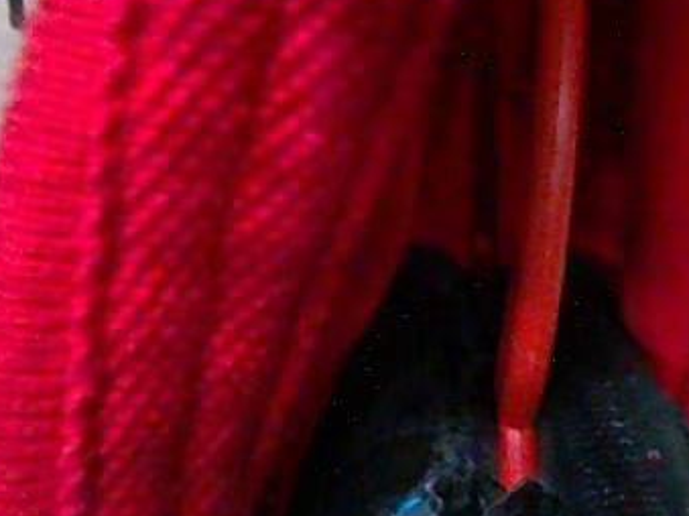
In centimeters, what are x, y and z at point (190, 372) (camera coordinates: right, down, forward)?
(-1.1, 0.8, 5.9)

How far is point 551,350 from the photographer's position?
6.9 cm

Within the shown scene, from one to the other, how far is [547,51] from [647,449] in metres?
0.034

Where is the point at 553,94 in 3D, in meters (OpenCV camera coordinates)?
(0.018, -0.014, 0.069)

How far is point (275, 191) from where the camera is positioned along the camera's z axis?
0.187 feet

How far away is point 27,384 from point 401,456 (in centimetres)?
2.7

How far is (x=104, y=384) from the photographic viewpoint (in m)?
0.058

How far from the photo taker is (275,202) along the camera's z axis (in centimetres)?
5.7

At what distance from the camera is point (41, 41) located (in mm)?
59

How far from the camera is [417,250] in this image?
0.081 metres

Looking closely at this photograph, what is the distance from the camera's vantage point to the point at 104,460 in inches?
2.34

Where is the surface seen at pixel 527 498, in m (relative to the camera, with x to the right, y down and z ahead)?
(0.013, 0.018, 0.060)

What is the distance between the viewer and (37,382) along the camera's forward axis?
59 mm

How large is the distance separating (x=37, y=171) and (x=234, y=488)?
1.05 inches

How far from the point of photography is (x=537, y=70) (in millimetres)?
71

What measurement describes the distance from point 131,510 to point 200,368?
0.011m
